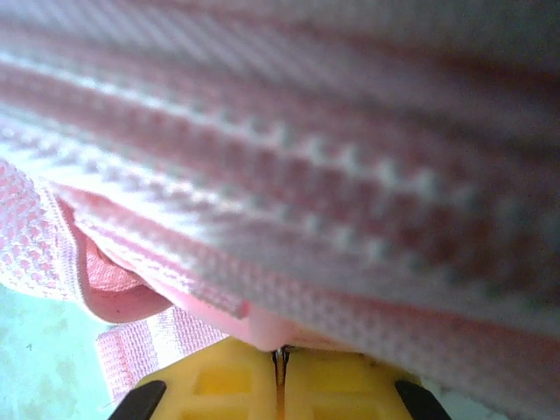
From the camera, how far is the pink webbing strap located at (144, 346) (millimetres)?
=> The camera is 125 mm from the pink webbing strap located at (144, 346).
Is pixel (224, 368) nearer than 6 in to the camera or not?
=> yes
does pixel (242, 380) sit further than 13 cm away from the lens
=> no
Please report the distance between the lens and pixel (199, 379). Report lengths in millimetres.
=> About 66 mm from the camera.
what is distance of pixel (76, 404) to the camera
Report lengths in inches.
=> Its depth is about 5.4 in.
